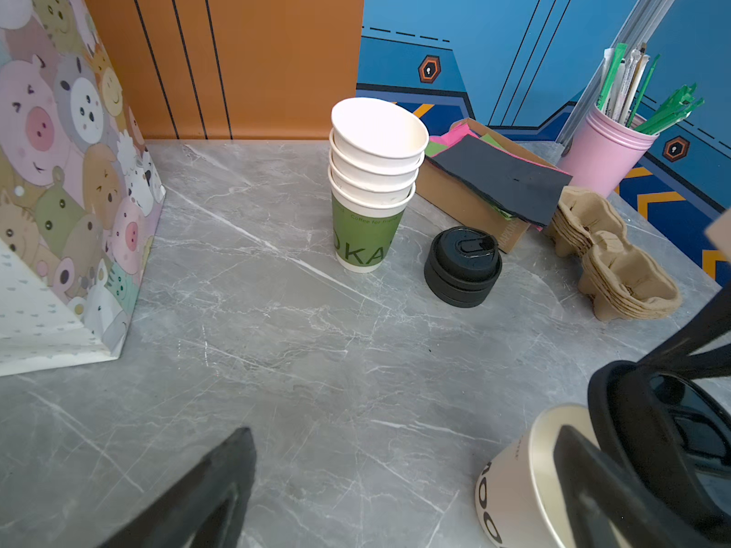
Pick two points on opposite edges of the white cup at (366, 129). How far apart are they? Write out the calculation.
True size: about 8.3 cm
Opposite edges: (331, 120), (425, 146)
Size in the image = sqrt((425 - 331)^2 + (146 - 120)^2) = 98 px
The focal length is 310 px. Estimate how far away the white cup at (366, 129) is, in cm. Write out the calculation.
Distance from the camera = focal length * true size / size in the image = 310 * 8.3 / 98 = 26.3 cm
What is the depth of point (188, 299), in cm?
30.4
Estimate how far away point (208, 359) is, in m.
0.275
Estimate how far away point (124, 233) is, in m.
0.279
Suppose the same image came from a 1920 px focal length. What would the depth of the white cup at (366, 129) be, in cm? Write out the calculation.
Distance from the camera = focal length * true size / size in the image = 1920 * 8.3 / 98 = 162.6 cm
